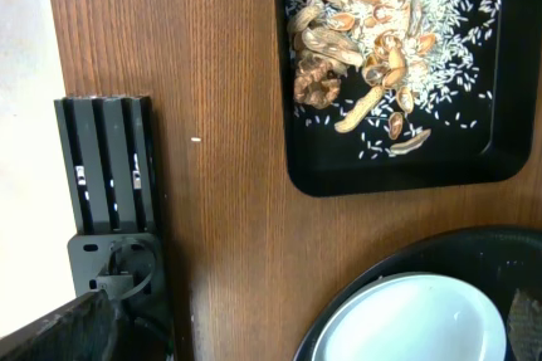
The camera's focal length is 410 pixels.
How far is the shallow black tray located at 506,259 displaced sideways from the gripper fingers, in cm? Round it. 18 cm right
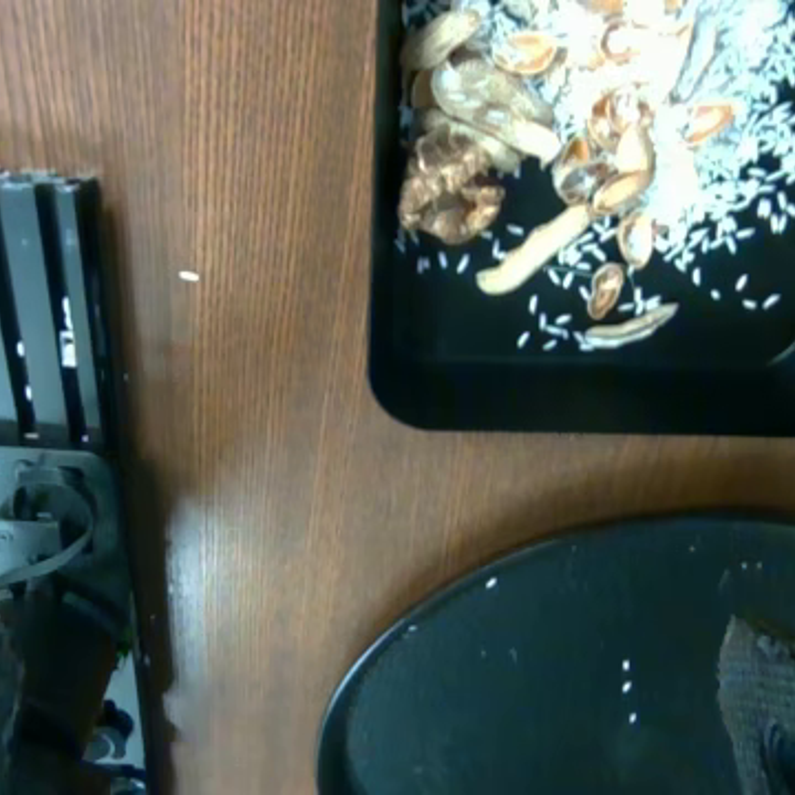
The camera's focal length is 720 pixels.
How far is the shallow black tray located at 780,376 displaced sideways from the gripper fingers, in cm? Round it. 16 cm right
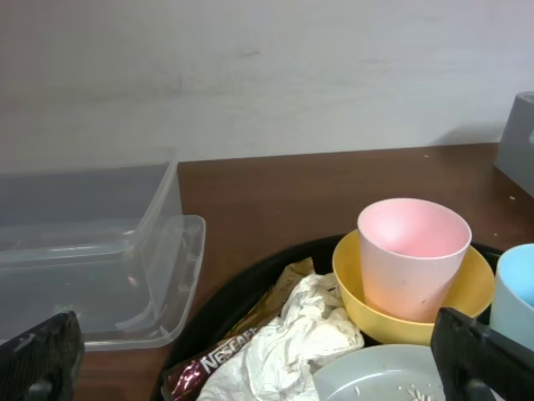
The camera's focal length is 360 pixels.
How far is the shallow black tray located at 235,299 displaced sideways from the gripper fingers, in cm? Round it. 2 cm left
